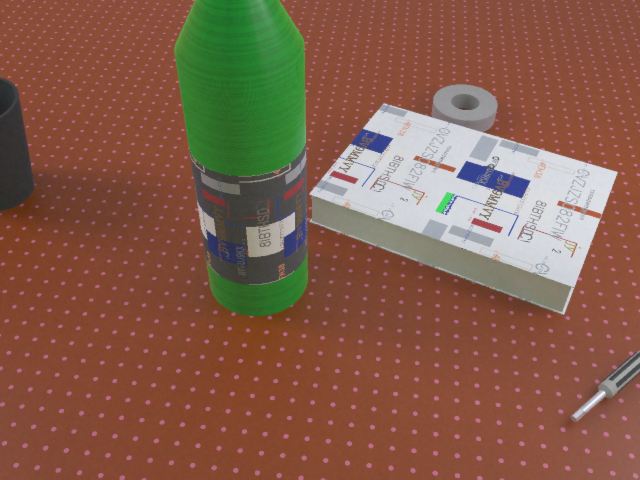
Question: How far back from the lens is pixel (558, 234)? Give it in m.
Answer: 0.652 meters

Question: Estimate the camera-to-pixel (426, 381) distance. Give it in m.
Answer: 0.584 meters

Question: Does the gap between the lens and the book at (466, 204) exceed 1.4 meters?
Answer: no

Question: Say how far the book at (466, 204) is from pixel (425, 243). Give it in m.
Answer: 0.058 meters

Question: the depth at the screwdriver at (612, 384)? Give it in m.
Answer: 0.567 meters

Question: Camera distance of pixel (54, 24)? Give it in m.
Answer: 0.989 meters

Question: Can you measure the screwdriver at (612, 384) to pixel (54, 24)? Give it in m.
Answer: 0.822 meters

